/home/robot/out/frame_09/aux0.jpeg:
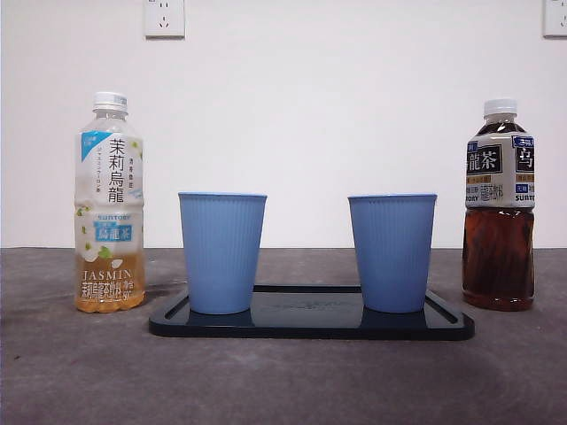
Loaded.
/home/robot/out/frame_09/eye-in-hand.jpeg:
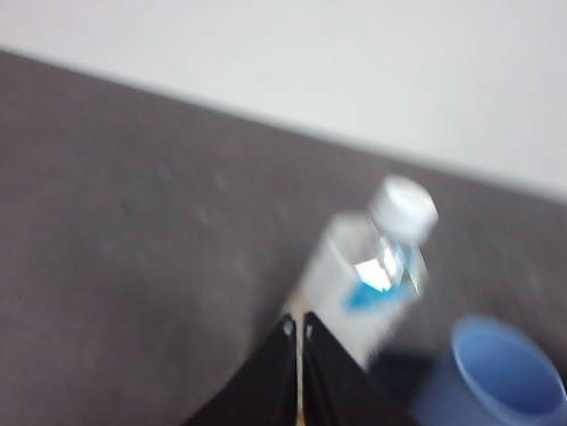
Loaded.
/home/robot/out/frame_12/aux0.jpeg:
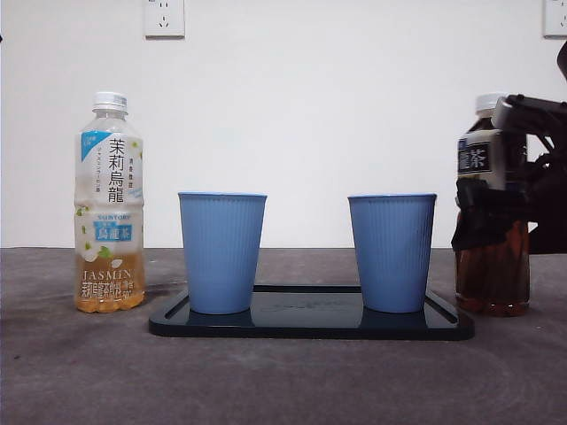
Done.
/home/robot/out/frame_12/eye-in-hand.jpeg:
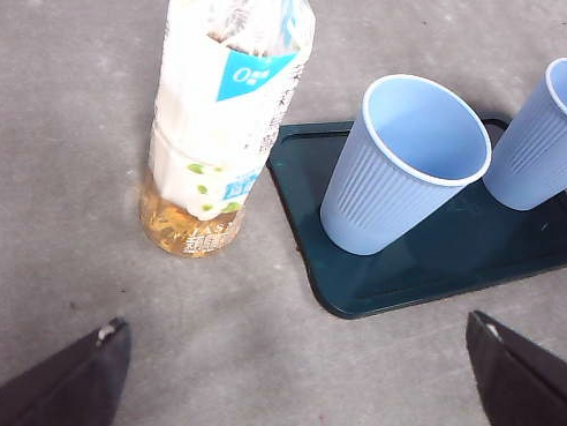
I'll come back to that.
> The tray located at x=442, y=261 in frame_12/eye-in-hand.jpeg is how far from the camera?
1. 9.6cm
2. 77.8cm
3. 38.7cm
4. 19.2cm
3.
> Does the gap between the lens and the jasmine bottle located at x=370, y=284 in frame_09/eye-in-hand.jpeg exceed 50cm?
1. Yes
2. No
2.
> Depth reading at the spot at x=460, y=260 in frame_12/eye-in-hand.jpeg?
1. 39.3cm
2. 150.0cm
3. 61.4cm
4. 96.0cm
1.
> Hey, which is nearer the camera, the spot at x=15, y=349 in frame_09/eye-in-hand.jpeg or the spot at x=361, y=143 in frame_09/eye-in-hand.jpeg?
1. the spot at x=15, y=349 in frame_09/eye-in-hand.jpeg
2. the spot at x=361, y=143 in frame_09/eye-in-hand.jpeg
1.
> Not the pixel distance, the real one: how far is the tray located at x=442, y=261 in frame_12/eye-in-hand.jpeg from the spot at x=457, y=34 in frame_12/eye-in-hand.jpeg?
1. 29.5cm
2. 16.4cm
1.
